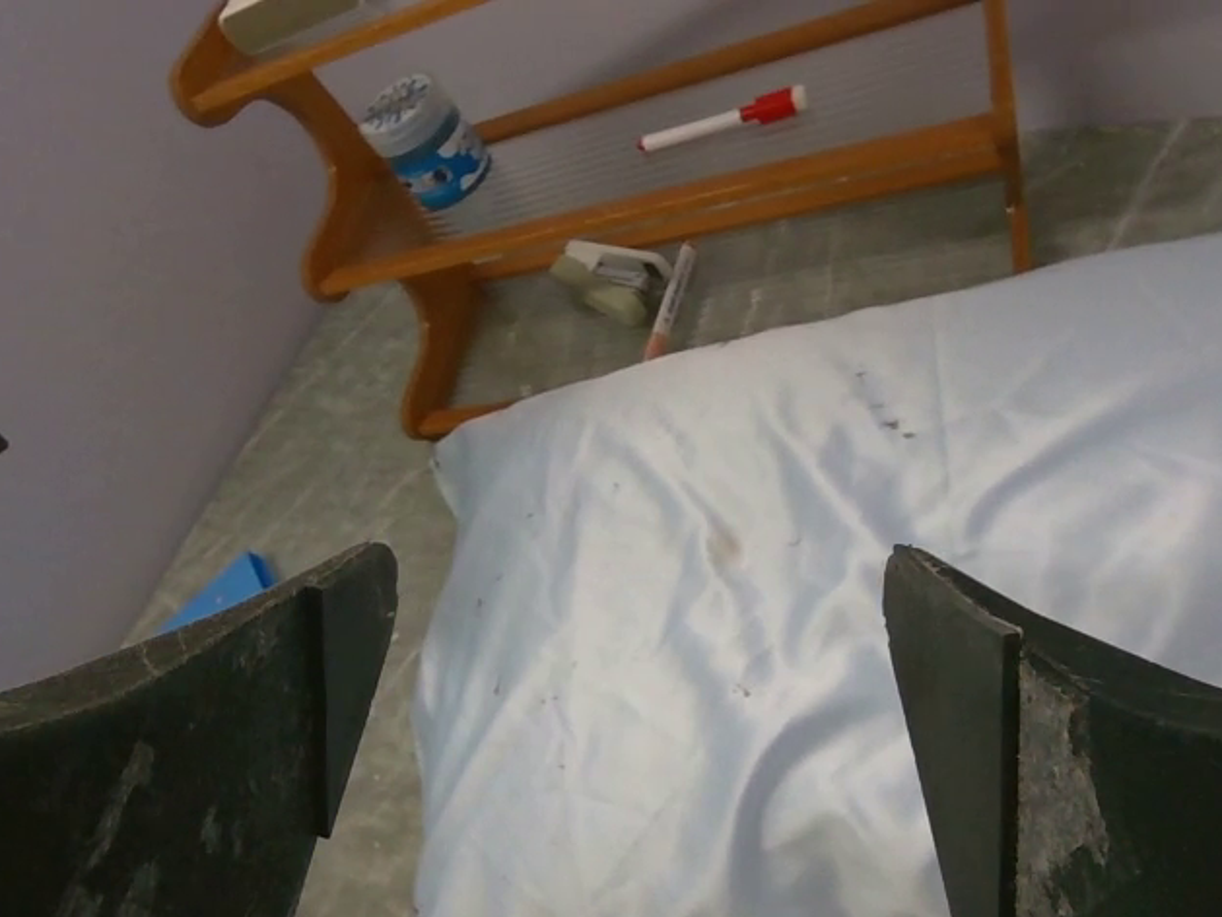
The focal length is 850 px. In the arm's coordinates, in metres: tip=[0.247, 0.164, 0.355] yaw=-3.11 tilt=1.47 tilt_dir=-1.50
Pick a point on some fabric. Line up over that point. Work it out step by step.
Fabric: at (1154, 428)
Where the gripper would land: (870, 799)
Error right in the picture ~ 0.121 m
Error up in the picture ~ 0.105 m
Picture right, in the arm's axes = (cos(yaw), sin(yaw)) = (cos(-3.11), sin(-3.11)) = (-1.000, -0.032)
Picture up, in the arm's axes = (-sin(yaw), cos(yaw)) = (0.032, -1.000)
Move = error right * picture right + error up * picture up = 0.121 * (-1.000, -0.032) + 0.105 * (0.032, -1.000) = (-0.118, -0.109) m
Goal = tip + move = (0.247, 0.164) + (-0.118, -0.109) = (0.129, 0.055) m
Distance to move = sqrt((-0.118)**2 + (-0.109)**2) = 0.161 m
Lined up to begin with (within 0.02 m)? 0.161 >= 0.02, so no
